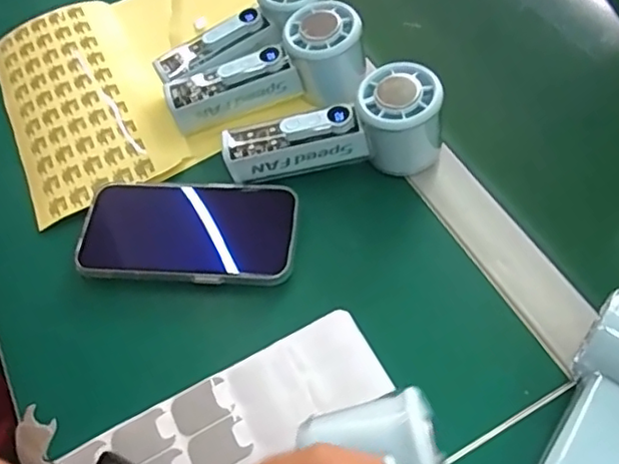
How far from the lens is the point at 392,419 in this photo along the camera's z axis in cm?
26.6

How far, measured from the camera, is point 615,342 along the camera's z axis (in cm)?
31.2

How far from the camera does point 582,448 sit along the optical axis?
29.8cm

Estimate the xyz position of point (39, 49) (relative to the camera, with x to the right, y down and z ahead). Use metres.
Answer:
(-0.231, -0.156, 0.534)

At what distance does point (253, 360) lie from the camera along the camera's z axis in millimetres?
367

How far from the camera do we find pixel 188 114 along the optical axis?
46.8 cm

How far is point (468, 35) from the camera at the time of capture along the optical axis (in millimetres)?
1044

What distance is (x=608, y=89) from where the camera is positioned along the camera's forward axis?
0.997 metres

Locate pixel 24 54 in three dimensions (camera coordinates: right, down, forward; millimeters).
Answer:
(-244, -152, 535)

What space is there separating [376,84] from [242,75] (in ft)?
0.347

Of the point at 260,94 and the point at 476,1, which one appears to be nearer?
the point at 260,94

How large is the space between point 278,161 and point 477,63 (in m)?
0.743

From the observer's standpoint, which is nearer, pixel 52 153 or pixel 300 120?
pixel 300 120

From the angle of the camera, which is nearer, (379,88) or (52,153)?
(379,88)

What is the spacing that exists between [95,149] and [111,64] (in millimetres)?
93

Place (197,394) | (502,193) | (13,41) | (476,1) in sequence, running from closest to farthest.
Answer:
(197,394) → (13,41) → (476,1) → (502,193)

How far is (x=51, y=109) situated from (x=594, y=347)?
43.2 cm

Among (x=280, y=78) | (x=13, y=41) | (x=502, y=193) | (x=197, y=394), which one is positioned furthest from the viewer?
(x=502, y=193)

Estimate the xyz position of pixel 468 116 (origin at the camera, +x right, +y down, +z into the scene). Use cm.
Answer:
(29.1, -21.1, 110.8)

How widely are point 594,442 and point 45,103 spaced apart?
1.512 ft

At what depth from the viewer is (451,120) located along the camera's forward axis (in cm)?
112.6

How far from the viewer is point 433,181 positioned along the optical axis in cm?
44.3

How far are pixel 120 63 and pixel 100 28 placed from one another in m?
0.053
